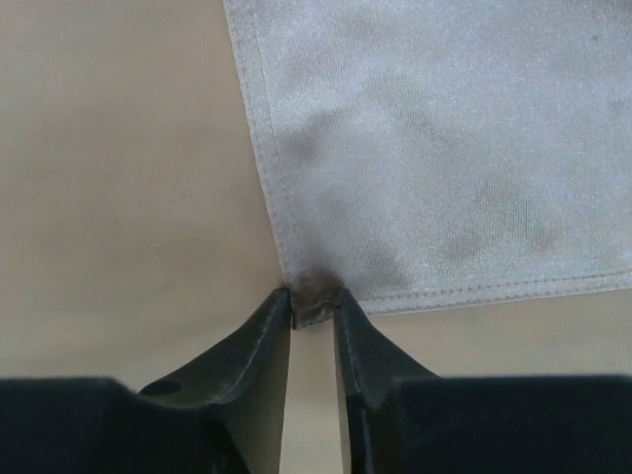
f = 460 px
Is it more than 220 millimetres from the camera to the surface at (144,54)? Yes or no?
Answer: No.
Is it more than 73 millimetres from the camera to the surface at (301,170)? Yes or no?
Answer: Yes.
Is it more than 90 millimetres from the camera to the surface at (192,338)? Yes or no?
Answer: Yes.
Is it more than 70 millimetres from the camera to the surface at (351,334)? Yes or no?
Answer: Yes.
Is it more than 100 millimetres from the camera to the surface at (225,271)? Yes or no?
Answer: Yes.
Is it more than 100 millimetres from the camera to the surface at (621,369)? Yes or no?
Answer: Yes.
